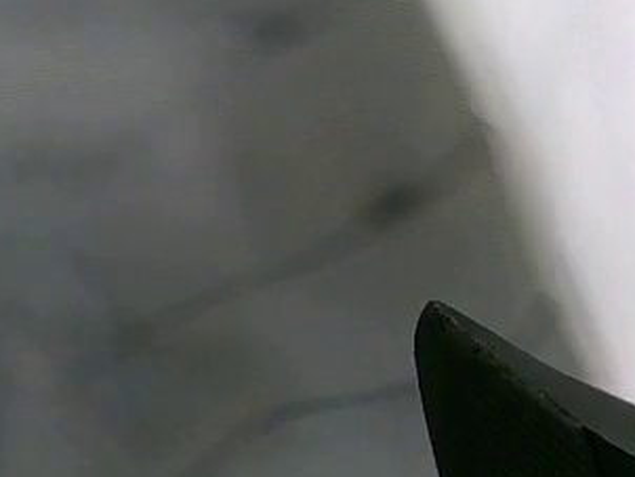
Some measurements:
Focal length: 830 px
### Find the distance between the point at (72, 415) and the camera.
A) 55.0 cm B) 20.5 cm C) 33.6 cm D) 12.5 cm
B

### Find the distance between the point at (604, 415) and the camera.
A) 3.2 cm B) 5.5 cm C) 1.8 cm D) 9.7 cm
D

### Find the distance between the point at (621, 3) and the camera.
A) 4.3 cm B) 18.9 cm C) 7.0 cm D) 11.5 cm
B

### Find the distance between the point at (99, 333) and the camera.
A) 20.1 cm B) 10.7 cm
A

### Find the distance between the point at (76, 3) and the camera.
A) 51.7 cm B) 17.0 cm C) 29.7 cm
B

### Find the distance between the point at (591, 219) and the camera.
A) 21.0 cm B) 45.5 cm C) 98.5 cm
A

